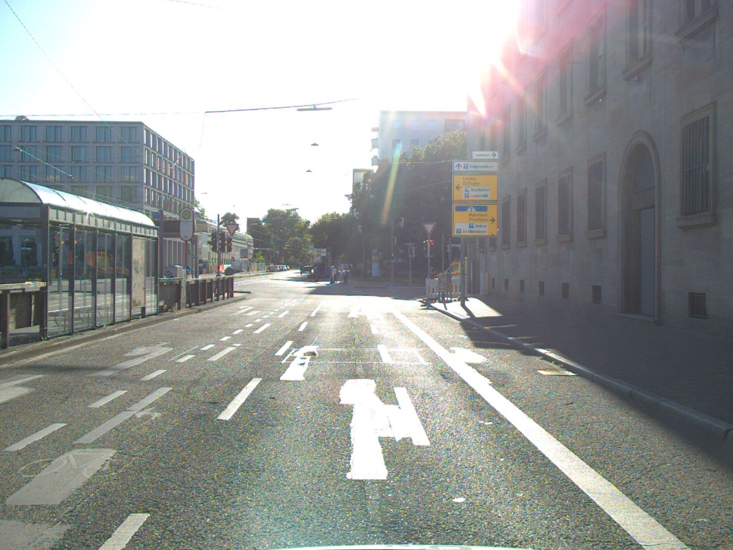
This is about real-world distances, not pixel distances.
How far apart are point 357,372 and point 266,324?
9.53m

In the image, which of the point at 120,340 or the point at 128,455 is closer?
the point at 128,455

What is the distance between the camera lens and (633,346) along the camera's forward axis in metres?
13.6

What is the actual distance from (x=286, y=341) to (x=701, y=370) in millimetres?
8342

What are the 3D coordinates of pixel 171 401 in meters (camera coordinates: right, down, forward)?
(-2.25, 1.39, 8.57)

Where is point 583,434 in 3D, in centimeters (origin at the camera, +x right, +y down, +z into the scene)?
(207, 145, 703)

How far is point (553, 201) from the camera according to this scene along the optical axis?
91.5ft

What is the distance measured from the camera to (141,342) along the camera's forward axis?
1504 cm

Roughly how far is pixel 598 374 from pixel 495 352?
10.8 ft

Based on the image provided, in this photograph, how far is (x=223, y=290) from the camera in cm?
3464

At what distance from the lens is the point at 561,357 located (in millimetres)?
12968

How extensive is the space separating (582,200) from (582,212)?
41 centimetres

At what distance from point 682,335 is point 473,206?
688 inches

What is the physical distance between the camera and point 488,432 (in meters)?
7.04

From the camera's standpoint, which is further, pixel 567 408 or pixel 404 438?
pixel 567 408

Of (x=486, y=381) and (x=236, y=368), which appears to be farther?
(x=236, y=368)

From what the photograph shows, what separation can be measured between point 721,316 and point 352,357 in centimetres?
796

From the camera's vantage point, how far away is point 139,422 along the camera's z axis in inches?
290

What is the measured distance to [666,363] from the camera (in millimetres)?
11381

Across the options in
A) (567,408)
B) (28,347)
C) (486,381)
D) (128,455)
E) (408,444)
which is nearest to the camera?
(128,455)

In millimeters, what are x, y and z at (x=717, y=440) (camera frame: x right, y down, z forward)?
(3336, 1500, 7006)

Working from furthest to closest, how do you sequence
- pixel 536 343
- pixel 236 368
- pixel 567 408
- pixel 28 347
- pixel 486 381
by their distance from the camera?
pixel 536 343
pixel 28 347
pixel 236 368
pixel 486 381
pixel 567 408

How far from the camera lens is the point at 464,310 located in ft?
87.3
